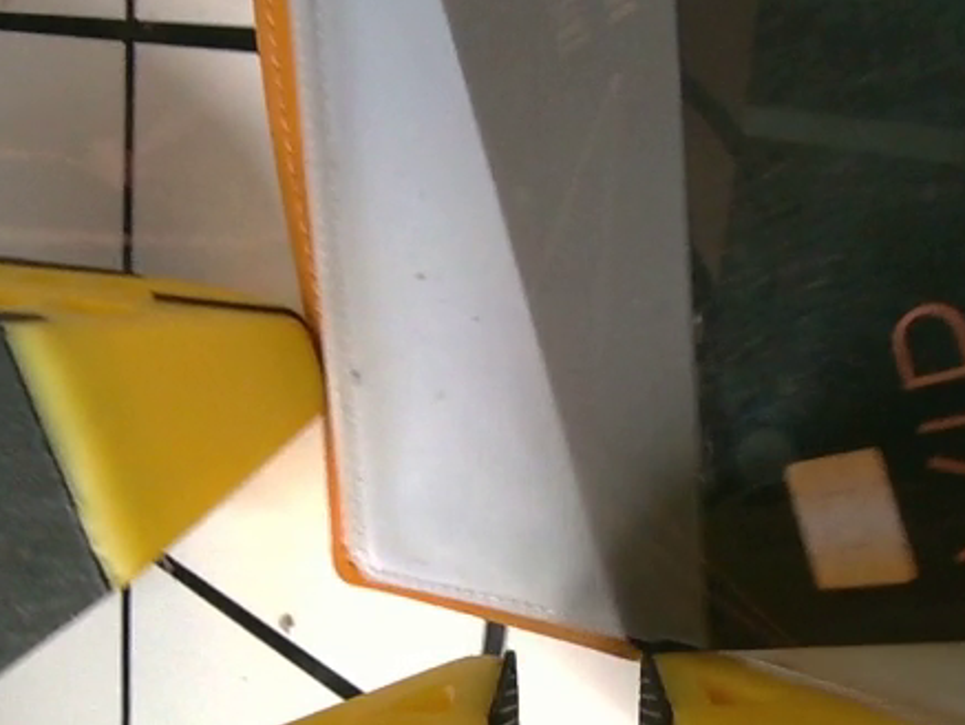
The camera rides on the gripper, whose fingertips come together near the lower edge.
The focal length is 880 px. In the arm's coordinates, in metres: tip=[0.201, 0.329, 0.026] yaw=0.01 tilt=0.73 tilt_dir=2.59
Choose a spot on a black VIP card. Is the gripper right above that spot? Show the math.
Black VIP card: at (959, 235)
Spot straight below the gripper: (639, 660)
Gap right in the picture ≈ 0.034 m
Gap up in the picture ≈ 0.047 m
Picture right, in the arm's axes = (cos(yaw), sin(yaw)) = (cos(0.01), sin(0.01)) = (1.000, 0.010)
Picture up, in the arm's axes = (-sin(yaw), cos(yaw)) = (-0.010, 1.000)
Move = gap right × picture right + gap up × picture up = 0.034 × (1.000, 0.010) + 0.047 × (-0.010, 1.000) = (0.034, 0.047) m
New position = tip + move = (0.201, 0.329) + (0.034, 0.047) = (0.235, 0.376) m
Distance to move = √(0.034² + 0.047²) = 0.058 m
Lined up (within 0.02 m)? 0.058 ≥ 0.02, so no
